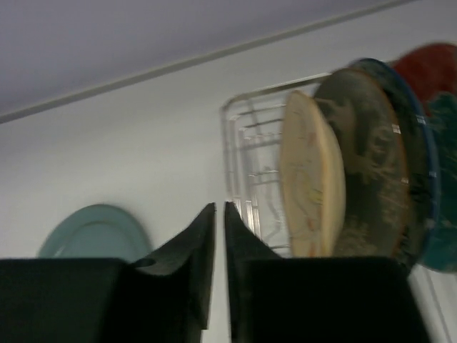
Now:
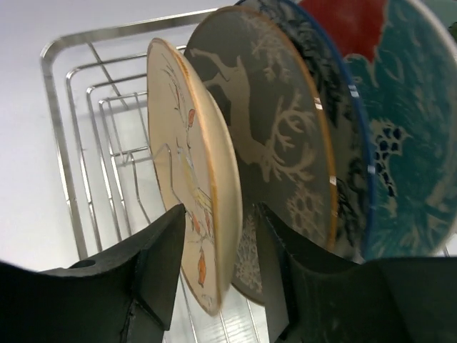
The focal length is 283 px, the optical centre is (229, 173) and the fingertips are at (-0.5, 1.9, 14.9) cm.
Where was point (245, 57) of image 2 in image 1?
[351, 99]
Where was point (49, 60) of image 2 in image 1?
[226, 109]
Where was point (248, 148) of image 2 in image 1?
[352, 162]
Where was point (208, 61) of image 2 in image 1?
[326, 105]
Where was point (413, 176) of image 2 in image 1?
out of view
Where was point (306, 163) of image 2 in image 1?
[392, 161]
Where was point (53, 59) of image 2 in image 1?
[228, 109]
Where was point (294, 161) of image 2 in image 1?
[384, 161]
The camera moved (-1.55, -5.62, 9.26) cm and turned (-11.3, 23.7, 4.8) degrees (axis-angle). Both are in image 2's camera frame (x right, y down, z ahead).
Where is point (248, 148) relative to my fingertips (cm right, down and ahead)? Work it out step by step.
In image 1: (352, 162)
Lens distortion: small
With the camera's turn undone = (352, 162) rotated by (11.3, -23.7, -4.8) degrees = (226, 103)
Parallax in y = 103 − 148 = -45 px
Pixels from centre = 103 − 173 = -70 px
Depth = (focal length × move down − pixels from centre × move ahead) / parallax = (283 × (-5.62) − (-70) × 9.26) / (-45) = (-1590.46 − (-648.2)) / (-45) = -942.26 / (-45) = 20.9 cm
Right of the camera = (x − centre x) × depth / focal length = (248 − 229) × 20.9 / 283 = 1.4 cm
Down from the camera = (y − centre y) × depth / focal length = (148 − 173) × 20.9 / 283 = -1.8 cm
From the fingertips = (right, down, depth) − fingertips = (1.4, -1.8, 20.9) − (-0.5, 1.9, 14.9) = (1.9, -3.7, 6.0) cm
Is that point where the fingertips would close? no
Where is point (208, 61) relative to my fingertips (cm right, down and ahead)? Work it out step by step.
In image 1: (326, 105)
Lens distortion: small
With the camera's turn undone = (326, 105) rotated by (11.3, -23.7, -4.8) degrees = (199, 43)
Parallax in y = 43 − 61 = -18 px
Pixels from centre = 43 − 173 = -130 px
Depth = (focal length × move down − pixels from centre × move ahead) / parallax = (283 × (-5.62) − (-130) × 9.26) / (-18) = (-1590.46 − (-1203.8)) / (-18) = -386.66 / (-18) = 21.5 cm
Right of the camera = (x − centre x) × depth / focal length = (208 − 229) × 21.5 / 283 = -1.6 cm
Down from the camera = (y − centre y) × depth / focal length = (61 − 173) × 21.5 / 283 = -8.5 cm
From the fingertips = (right, down, depth) − fingertips = (-1.6, -8.5, 21.5) − (-0.5, 1.9, 14.9) = (-1.1, -10.4, 6.6) cm
Is that point where the fingertips would close? no
